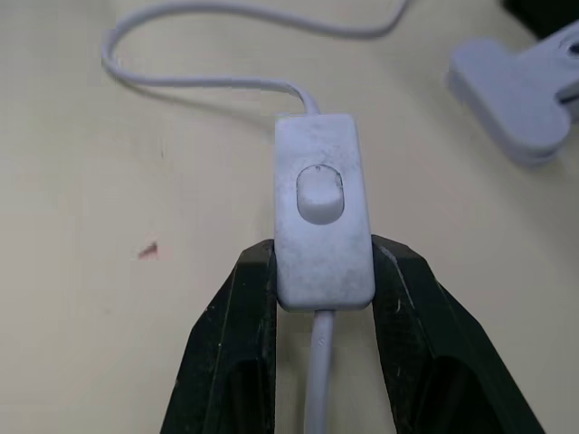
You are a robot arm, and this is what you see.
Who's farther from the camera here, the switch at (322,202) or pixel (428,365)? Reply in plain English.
I'd go with the switch at (322,202).
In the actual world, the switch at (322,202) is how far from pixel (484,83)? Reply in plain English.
I get 0.142 metres.
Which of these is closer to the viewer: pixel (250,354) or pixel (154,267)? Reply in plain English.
Pixel (250,354) is nearer the lens.
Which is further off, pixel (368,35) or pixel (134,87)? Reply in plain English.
Pixel (368,35) is deeper.
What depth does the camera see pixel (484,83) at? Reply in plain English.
The depth is 0.176 metres.
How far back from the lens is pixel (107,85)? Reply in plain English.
Somewhere near 0.157 metres.
